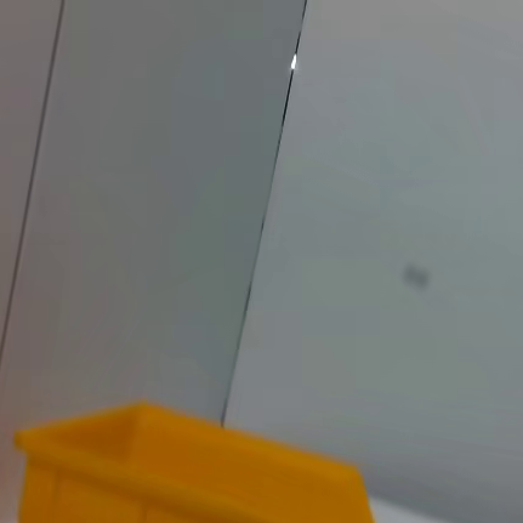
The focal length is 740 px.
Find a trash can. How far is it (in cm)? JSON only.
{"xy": [193, 504], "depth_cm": 41.3}
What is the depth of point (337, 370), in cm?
91.4
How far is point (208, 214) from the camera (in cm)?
78.6
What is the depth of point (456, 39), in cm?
88.5
